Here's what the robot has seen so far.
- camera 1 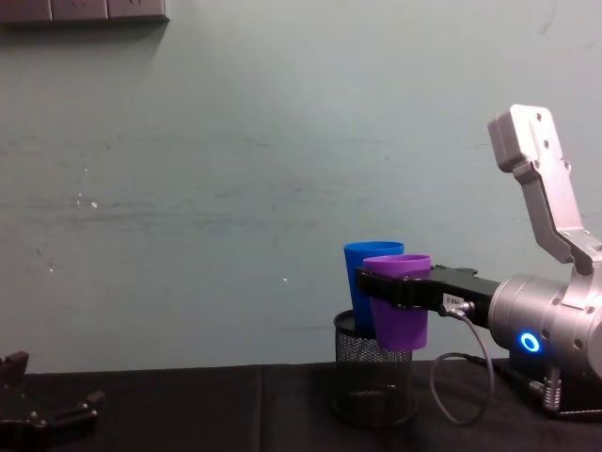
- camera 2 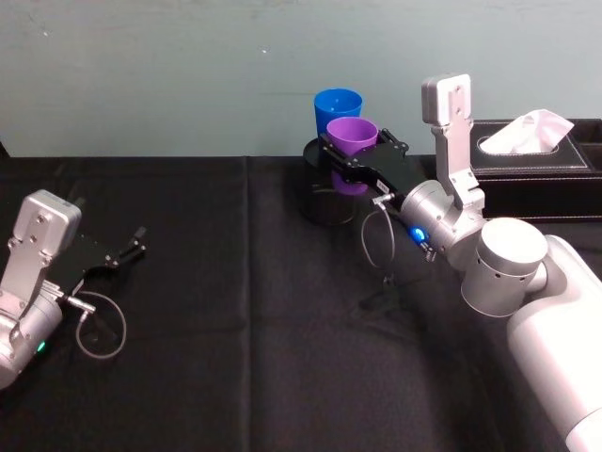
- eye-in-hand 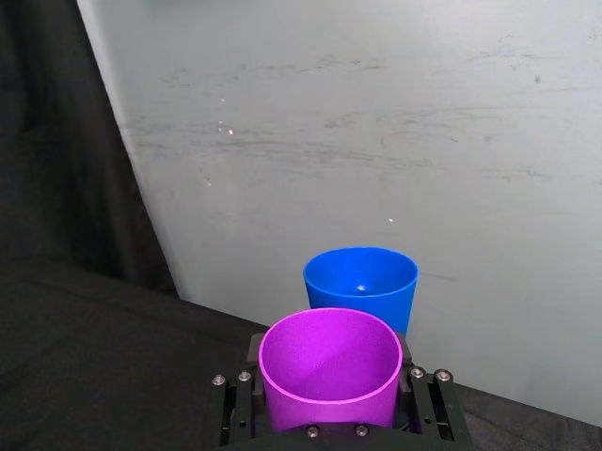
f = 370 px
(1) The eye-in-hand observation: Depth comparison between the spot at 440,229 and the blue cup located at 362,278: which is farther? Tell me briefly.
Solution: The spot at 440,229, I'd say.
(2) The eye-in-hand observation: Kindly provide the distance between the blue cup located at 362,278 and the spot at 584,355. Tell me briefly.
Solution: Estimated: 524 millimeters.
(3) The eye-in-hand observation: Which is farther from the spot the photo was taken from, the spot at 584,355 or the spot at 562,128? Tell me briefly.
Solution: The spot at 584,355, by depth.
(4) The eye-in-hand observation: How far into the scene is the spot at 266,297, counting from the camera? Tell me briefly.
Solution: The depth is 860 millimeters.
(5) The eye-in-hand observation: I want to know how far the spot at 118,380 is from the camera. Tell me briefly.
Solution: The depth is 386 millimeters.
